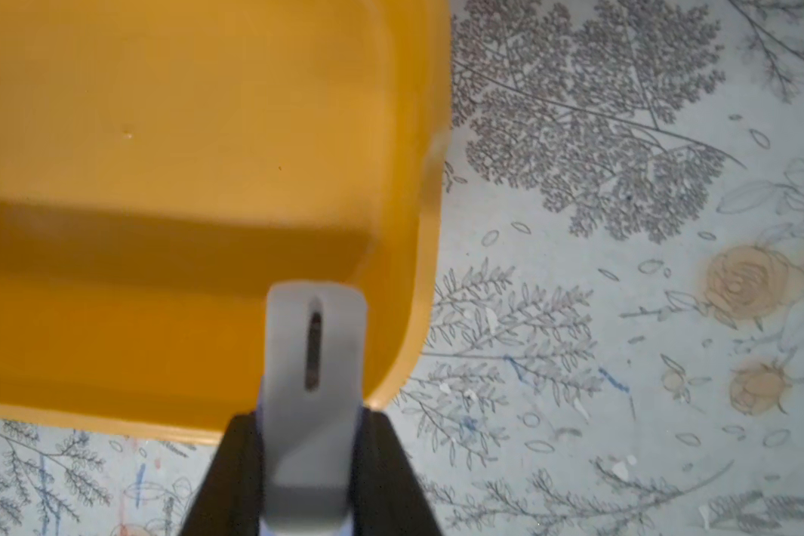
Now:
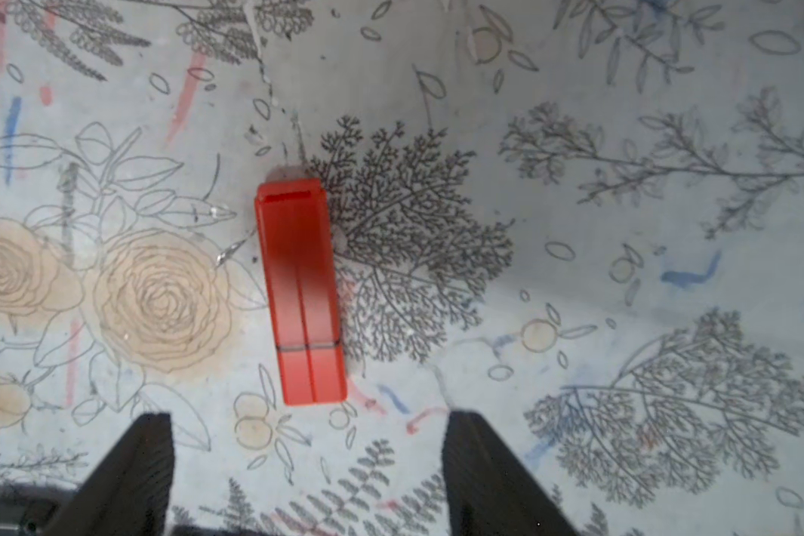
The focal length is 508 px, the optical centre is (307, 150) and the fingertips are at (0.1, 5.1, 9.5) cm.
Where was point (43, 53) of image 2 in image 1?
[157, 443]
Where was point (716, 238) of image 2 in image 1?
out of view
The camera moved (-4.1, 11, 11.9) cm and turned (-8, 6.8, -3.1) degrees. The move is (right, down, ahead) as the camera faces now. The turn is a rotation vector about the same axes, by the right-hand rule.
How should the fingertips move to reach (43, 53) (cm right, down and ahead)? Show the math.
In image 1: (157, 443)
Lens distortion: small, but non-square pixels can throw off triangulation
Depth by eye: about 12.1 cm
Right of the camera = (x - centre x) * depth / focal length = (43 - 307) * 12.1 / 508 = -6.3 cm
Down from the camera = (y - centre y) * depth / focal length = (53 - 150) * 12.1 / 508 = -2.3 cm
Offset = (right, down, depth) - fingertips = (-6.3, -2.3, 12.1) - (0.1, 5.1, 9.5) = (-6.4, -7.4, 2.6) cm
If I closed now, would that point be between the fingertips? no
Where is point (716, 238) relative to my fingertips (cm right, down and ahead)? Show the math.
In image 1: out of view, so can't triangulate
Depth by eye: about 12.5 cm
Right of the camera: about 10.1 cm
Down from the camera: about 2.0 cm
Offset = (right, down, depth) - fingertips = (10.1, 2.0, 12.5) - (0.1, 5.1, 9.5) = (10.0, -3.1, 3.0) cm
If I closed now, would that point be between the fingertips? no
